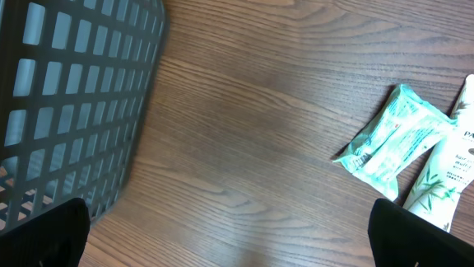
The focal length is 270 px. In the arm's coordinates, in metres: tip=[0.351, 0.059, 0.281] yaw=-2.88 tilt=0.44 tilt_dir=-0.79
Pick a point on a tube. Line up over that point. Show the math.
Tube: pixel (456, 164)
Where the gripper would land: (269, 127)
Offset right in the picture ~ 0.206 m
Offset up in the picture ~ -0.029 m
Picture right, in the arm's axes = (cos(yaw), sin(yaw)) = (cos(-2.88), sin(-2.88)) = (-0.966, -0.259)
Picture up, in the arm's axes = (-sin(yaw), cos(yaw)) = (0.259, -0.966)
Move = offset right * picture right + offset up * picture up = 0.206 * (-0.966, -0.259) + (-0.029) * (0.259, -0.966) = (-0.207, -0.025) m
Target = tip + move = (0.351, 0.059) + (-0.207, -0.025) = (0.144, 0.034) m
Length of the move = sqrt((-0.207)**2 + (-0.025)**2) = 0.209 m
Lined up to begin with (within 0.02 m)? 0.209 >= 0.02, so no
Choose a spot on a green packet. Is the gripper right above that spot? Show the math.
Green packet: pixel (410, 125)
Where the gripper would land: (269, 127)
Offset right in the picture ~ 0.162 m
Offset up in the picture ~ 0.011 m
Picture right, in the arm's axes = (cos(yaw), sin(yaw)) = (cos(-2.88), sin(-2.88)) = (-0.966, -0.259)
Picture up, in the arm's axes = (-sin(yaw), cos(yaw)) = (0.259, -0.966)
Move = offset right * picture right + offset up * picture up = 0.162 * (-0.966, -0.259) + 0.011 * (0.259, -0.966) = (-0.154, -0.053) m
Target = tip + move = (0.351, 0.059) + (-0.154, -0.053) = (0.197, 0.006) m
Length of the move = sqrt((-0.154)**2 + (-0.053)**2) = 0.163 m
Lined up (within 0.02 m)? 0.163 >= 0.02, so no
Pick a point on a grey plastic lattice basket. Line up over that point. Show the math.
Grey plastic lattice basket: pixel (73, 26)
Where the gripper would land: (269, 127)
Offset right in the picture ~ -0.135 m
Offset up in the picture ~ 0.094 m
Picture right, in the arm's axes = (cos(yaw), sin(yaw)) = (cos(-2.88), sin(-2.88)) = (-0.966, -0.259)
Picture up, in the arm's axes = (-sin(yaw), cos(yaw)) = (0.259, -0.966)
Move = offset right * picture right + offset up * picture up = -0.135 * (-0.966, -0.259) + 0.094 * (0.259, -0.966) = (0.155, -0.056) m
Target = tip + move = (0.351, 0.059) + (0.155, -0.056) = (0.506, 0.003) m
Length of the move = sqrt(0.155**2 + (-0.056)**2) = 0.165 m
Lined up to begin with (within 0.02 m)? 0.165 >= 0.02, so no
